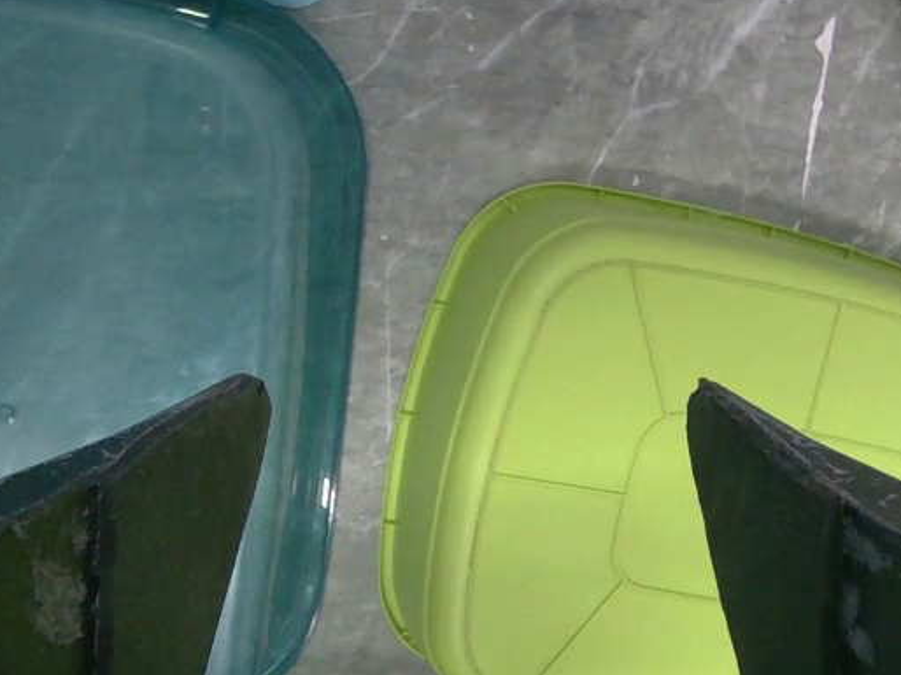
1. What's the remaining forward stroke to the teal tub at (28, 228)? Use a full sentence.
In the gripper's forward direction, the gap from the tips to the teal tub at (28, 228) measures 16.6 centimeters.
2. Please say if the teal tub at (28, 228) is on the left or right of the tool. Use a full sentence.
To center on the teal tub at (28, 228), the arm must translate left.
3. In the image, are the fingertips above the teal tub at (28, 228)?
No.
